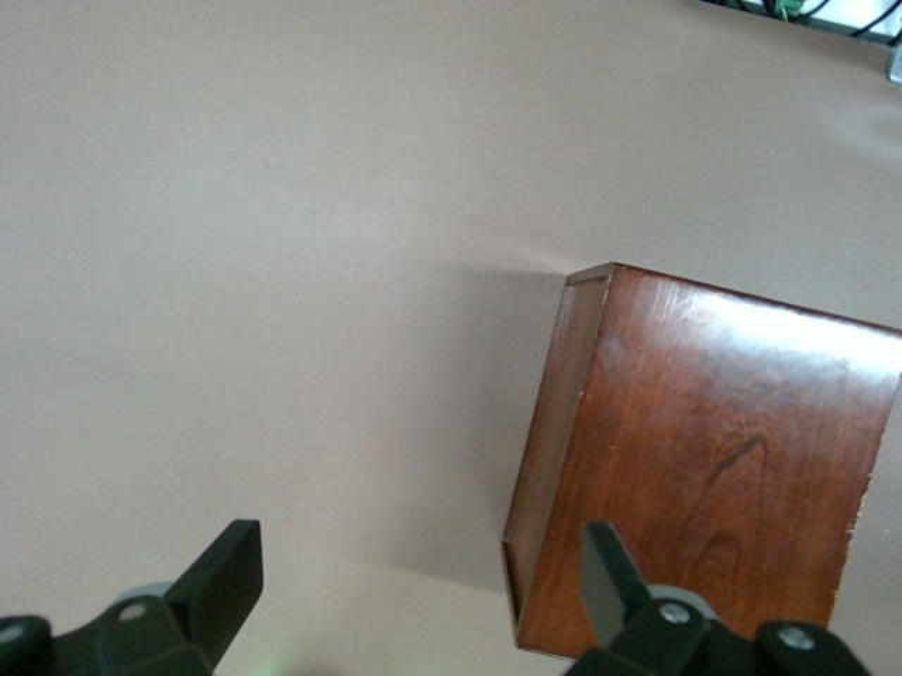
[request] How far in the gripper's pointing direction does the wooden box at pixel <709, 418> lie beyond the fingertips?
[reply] 29.2 centimeters
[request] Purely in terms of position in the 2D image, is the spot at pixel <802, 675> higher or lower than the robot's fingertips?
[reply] lower
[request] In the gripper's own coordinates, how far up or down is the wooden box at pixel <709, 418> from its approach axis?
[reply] 2.6 centimeters down
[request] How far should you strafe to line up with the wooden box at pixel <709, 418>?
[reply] 22.3 centimeters to the right
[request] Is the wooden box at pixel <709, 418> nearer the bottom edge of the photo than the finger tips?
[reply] no
